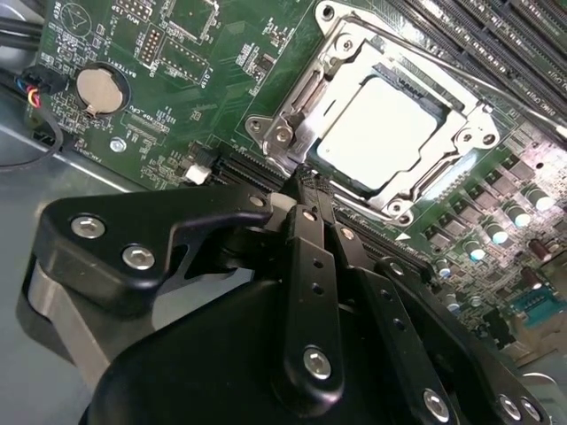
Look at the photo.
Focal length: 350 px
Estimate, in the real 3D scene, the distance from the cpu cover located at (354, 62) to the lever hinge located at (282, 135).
Approximately 4.3cm.
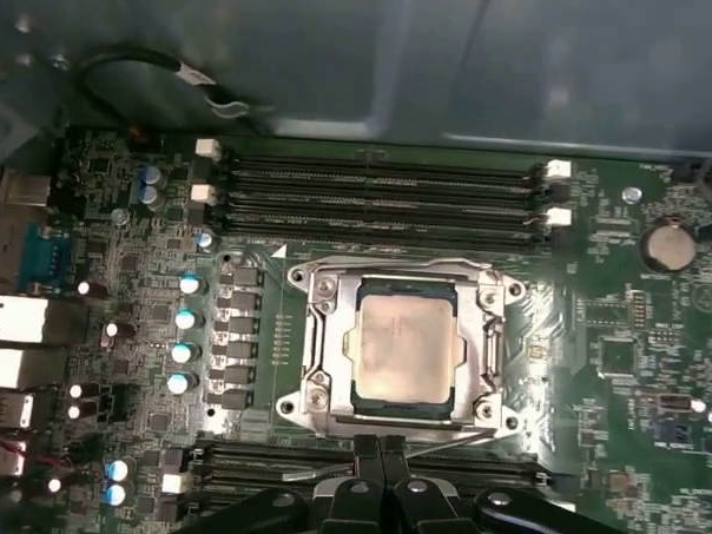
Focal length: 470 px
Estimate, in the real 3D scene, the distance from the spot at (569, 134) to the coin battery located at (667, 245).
Approximately 6.4cm.
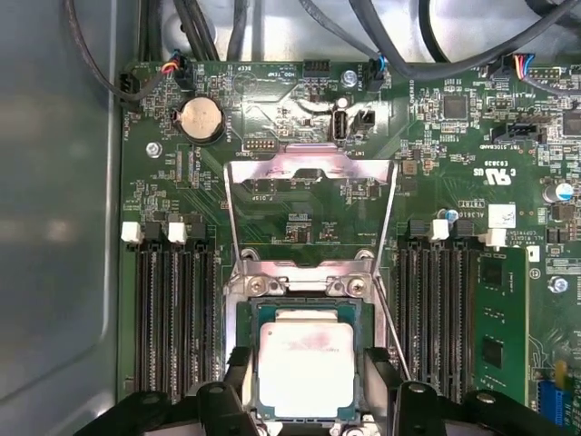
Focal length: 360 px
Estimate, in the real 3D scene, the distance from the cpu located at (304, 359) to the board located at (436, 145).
Approximately 11.8cm.
